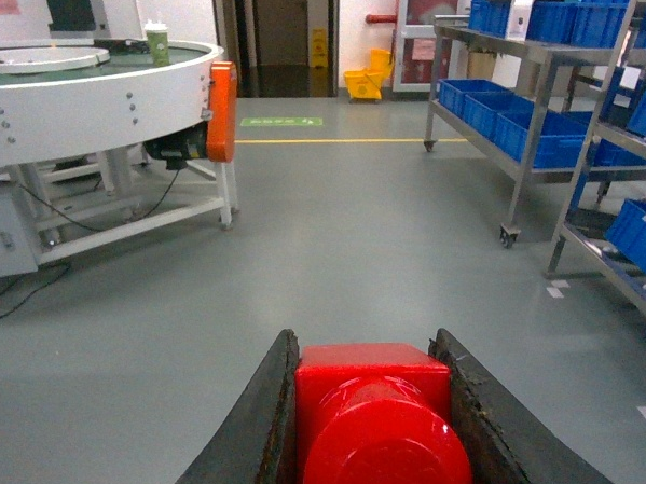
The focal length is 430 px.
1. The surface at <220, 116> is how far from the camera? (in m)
Roughly 1.928 meters
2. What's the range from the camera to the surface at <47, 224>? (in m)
Roughly 2.035 meters
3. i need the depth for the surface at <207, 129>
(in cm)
Roughly 194.9 centimeters
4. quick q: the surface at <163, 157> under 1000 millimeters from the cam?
No
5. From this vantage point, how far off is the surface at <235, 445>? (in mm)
Roughly 64 millimeters
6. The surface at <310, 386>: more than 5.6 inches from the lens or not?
No
